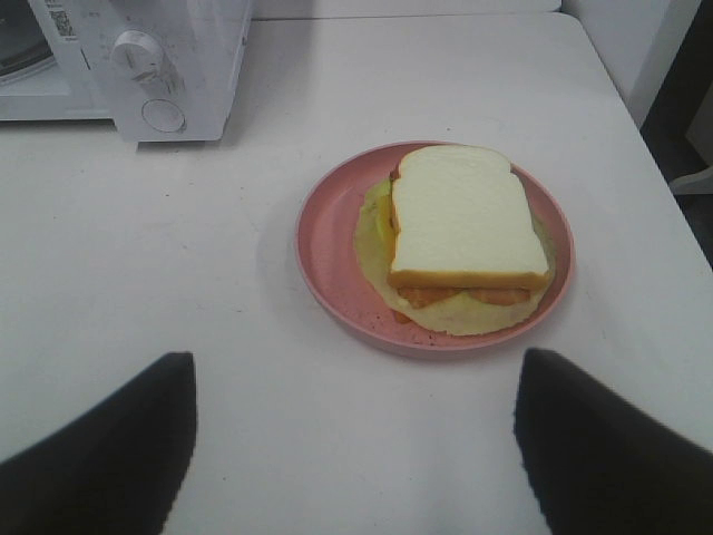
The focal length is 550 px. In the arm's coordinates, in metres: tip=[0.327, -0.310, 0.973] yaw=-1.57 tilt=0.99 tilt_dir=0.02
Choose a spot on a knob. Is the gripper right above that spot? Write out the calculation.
Knob: at (137, 55)
Spot straight below the gripper: below the picture
Error right in the picture ≈ -0.167 m
Error up in the picture ≈ 0.327 m
Picture right, in the arm's axes = (cos(yaw), sin(yaw)) = (cos(-1.57), sin(-1.57)) = (0.001, -1.000)
Picture up, in the arm's axes = (-sin(yaw), cos(yaw)) = (1.000, 0.001)
Move = error right · picture right + error up · picture up = -0.167 · (0.001, -1.000) + 0.327 · (1.000, 0.001) = (0.327, 0.167) m
Target = tip + move = (0.327, -0.310) + (0.327, 0.167) = (0.654, -0.143) m
Length of the move = √(0.327² + 0.167²) = 0.367 m
Lined up (within 0.02 m)? 0.367 ≥ 0.02, so no
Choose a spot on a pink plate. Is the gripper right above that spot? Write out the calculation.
Pink plate: at (330, 270)
Spot straight below the gripper: below the picture
Error right in the picture ≈ -0.020 m
Error up in the picture ≈ 0.195 m
Picture right, in the arm's axes = (cos(yaw), sin(yaw)) = (cos(-1.57), sin(-1.57)) = (0.001, -1.000)
Picture up, in the arm's axes = (-sin(yaw), cos(yaw)) = (1.000, 0.001)
Move = error right · picture right + error up · picture up = -0.020 · (0.001, -1.000) + 0.195 · (1.000, 0.001) = (0.195, 0.020) m
Target = tip + move = (0.327, -0.310) + (0.195, 0.020) = (0.522, -0.290) m
Length of the move = √(0.195² + 0.020²) = 0.196 m
Lined up (within 0.02 m)? 0.196 ≥ 0.02, so no
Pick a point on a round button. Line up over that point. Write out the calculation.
Round button: at (164, 116)
Spot straight below the gripper: below the picture
Error right in the picture ≈ -0.169 m
Error up in the picture ≈ 0.339 m
Picture right, in the arm's axes = (cos(yaw), sin(yaw)) = (cos(-1.57), sin(-1.57)) = (0.001, -1.000)
Picture up, in the arm's axes = (-sin(yaw), cos(yaw)) = (1.000, 0.001)
Move = error right · picture right + error up · picture up = -0.169 · (0.001, -1.000) + 0.339 · (1.000, 0.001) = (0.339, 0.169) m
Target = tip + move = (0.327, -0.310) + (0.339, 0.169) = (0.666, -0.141) m
Length of the move = √(0.339² + 0.169²) = 0.379 m
Lined up to begin with (within 0.02 m)? 0.379 ≥ 0.02, so no
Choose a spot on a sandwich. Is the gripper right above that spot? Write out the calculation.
Sandwich: at (453, 251)
Spot straight below the gripper: below the picture
Error right in the picture ≈ 0.069 m
Error up in the picture ≈ 0.176 m
Picture right, in the arm's axes = (cos(yaw), sin(yaw)) = (cos(-1.57), sin(-1.57)) = (0.001, -1.000)
Picture up, in the arm's axes = (-sin(yaw), cos(yaw)) = (1.000, 0.001)
Move = error right · picture right + error up · picture up = 0.069 · (0.001, -1.000) + 0.176 · (1.000, 0.001) = (0.176, -0.069) m
Target = tip + move = (0.327, -0.310) + (0.176, -0.069) = (0.503, -0.379) m
Length of the move = √(0.176² + (-0.069)²) = 0.189 m
Lined up (within 0.02 m)? 0.189 ≥ 0.02, so no
